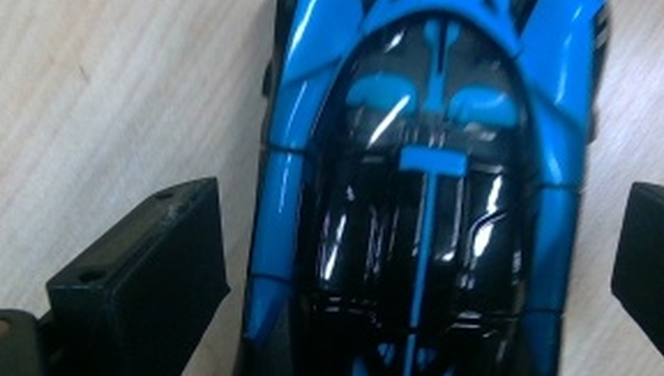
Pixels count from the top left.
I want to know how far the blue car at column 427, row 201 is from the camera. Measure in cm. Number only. 8.6
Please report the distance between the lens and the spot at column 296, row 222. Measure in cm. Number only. 10.0
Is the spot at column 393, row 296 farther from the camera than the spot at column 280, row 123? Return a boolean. False
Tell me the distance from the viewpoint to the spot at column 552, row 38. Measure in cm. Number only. 9.5
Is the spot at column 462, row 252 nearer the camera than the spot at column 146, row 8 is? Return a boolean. True
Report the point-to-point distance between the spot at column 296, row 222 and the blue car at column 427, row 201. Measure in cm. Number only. 2.8
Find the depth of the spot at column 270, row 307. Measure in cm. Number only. 10.0
